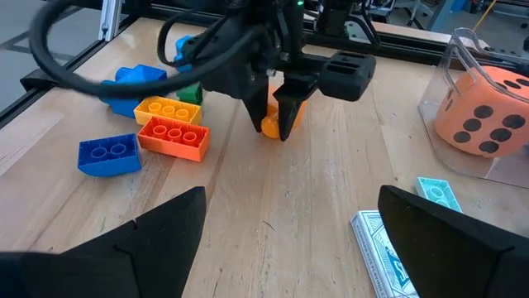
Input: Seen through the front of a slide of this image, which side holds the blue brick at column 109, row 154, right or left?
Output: left
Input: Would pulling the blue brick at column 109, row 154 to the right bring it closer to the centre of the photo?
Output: yes
